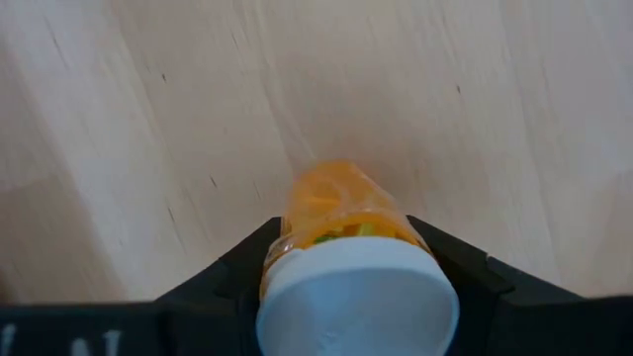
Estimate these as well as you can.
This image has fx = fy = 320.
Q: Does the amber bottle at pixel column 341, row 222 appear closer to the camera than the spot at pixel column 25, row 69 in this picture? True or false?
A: True.
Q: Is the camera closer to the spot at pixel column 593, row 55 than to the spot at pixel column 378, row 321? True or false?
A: False.
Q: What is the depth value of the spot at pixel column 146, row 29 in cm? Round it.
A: 13 cm.
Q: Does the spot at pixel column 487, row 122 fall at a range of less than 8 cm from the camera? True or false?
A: False.
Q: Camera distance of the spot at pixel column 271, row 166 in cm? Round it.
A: 13 cm.
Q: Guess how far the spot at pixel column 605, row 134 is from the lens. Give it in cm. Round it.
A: 12 cm.
